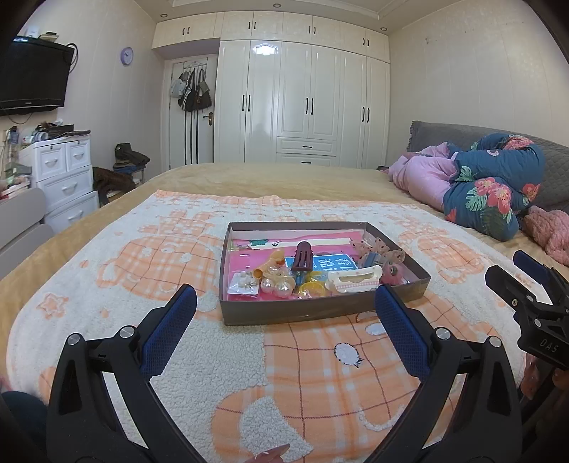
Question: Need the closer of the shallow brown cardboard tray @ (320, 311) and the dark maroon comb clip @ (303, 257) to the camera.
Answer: the shallow brown cardboard tray

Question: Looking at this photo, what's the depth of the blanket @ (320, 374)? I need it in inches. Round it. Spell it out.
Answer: seven inches

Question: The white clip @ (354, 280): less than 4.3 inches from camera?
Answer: no

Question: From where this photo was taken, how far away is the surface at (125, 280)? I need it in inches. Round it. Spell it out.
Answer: eleven inches

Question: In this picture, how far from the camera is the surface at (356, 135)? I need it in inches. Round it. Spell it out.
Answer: one hundred five inches

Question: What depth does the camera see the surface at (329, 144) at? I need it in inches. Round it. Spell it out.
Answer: one hundred six inches

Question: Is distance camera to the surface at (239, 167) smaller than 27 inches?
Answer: no

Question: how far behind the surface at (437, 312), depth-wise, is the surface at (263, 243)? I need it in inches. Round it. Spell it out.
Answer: seven inches

